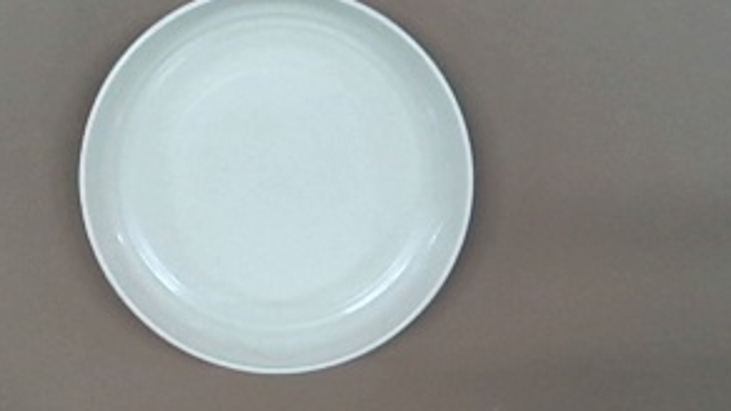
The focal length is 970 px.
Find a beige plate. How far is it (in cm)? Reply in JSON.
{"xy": [276, 179], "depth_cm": 50.8}
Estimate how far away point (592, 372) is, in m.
0.54
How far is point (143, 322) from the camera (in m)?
0.51
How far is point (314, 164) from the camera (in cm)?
50.5
